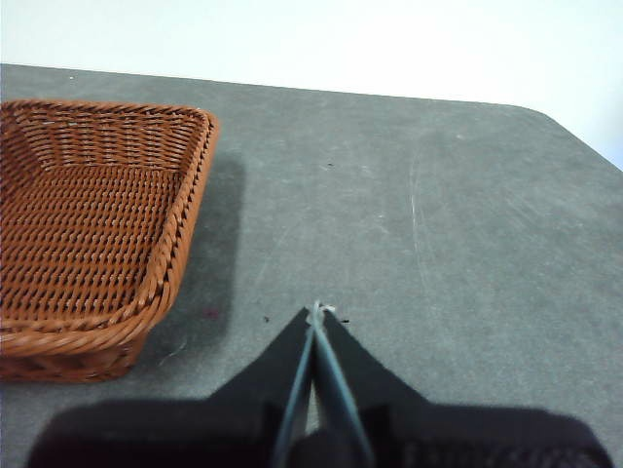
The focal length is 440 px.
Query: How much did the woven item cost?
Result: The photo can't show its price.
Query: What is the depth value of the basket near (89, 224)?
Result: about 340 millimeters
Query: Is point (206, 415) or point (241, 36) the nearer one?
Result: point (206, 415)
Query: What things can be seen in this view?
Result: A brown woven basket on a grey tabletop, with the gripper's dark fingers at the bottom.
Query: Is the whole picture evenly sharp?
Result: No, the dark parts at the bottom edge look blurry, while the rest is fairly clear.
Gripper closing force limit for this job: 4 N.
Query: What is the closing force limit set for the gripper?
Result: 4 N
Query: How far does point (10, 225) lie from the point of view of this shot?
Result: about 328 millimeters
